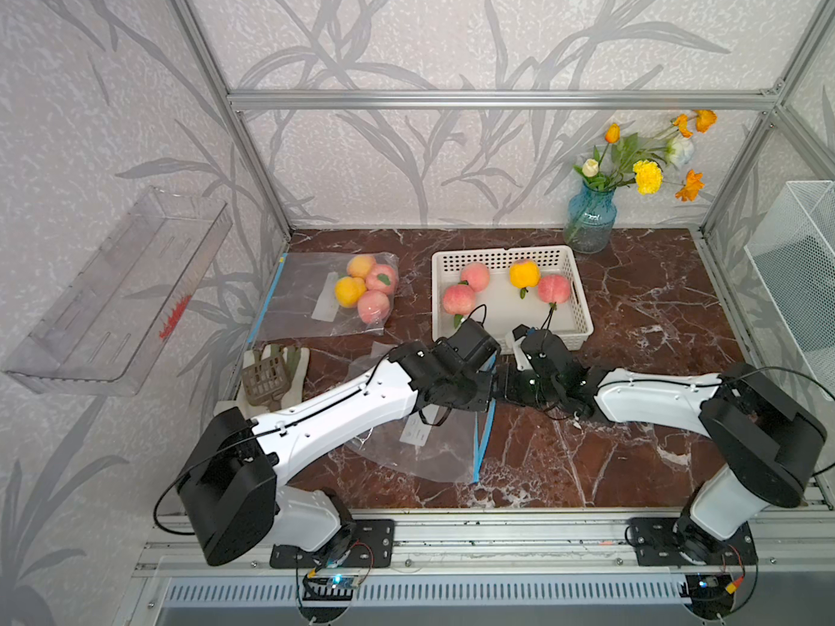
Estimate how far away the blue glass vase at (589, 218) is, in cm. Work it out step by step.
Edge pixels: (566, 213), (612, 224)
True span ~ 12.0 cm
Apparent span = sqrt((612 - 566)**2 + (224 - 213)**2) = 47 px
Focal length ~ 440 px
Depth = focal length * true span / apparent span = 440 * 12.0 / 47 = 112.3 cm
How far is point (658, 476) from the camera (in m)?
0.828
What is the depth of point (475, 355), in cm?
63.7
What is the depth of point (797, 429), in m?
0.478
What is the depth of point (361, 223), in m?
1.266
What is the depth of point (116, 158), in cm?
70.1
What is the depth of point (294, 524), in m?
0.550
